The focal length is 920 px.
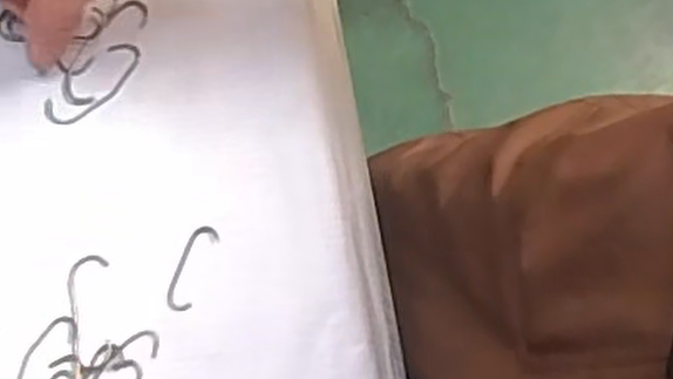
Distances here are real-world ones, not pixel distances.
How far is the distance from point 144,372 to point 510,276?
0.698ft

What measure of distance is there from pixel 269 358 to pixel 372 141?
0.907 metres

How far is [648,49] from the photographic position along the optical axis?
1279mm

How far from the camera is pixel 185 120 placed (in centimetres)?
37.6

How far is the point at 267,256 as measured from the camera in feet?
1.173

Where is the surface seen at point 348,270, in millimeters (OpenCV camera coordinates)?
(5, 31, 357)

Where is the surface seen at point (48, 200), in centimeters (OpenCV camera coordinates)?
(-11.4, 0.4, 36.4)

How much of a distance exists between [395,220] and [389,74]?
710 mm

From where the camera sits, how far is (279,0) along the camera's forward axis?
0.404 metres

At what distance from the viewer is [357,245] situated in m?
0.369

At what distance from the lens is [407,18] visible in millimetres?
1315

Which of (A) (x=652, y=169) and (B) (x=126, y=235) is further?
(A) (x=652, y=169)

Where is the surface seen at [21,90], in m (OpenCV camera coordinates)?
(-0.129, -0.040, 0.378)

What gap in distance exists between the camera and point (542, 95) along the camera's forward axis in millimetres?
1261

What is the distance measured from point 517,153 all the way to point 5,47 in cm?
27.9

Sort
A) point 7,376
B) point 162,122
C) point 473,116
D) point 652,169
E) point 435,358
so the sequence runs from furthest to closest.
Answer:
point 473,116, point 435,358, point 652,169, point 162,122, point 7,376

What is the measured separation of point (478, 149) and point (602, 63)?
79.8 cm

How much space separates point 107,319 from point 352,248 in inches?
3.85

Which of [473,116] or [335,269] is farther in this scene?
[473,116]

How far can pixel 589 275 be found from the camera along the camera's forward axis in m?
0.439

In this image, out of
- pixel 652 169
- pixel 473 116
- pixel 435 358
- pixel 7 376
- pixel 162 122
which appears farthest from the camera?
pixel 473 116

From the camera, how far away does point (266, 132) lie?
1.237 feet

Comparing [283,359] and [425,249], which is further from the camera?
[425,249]
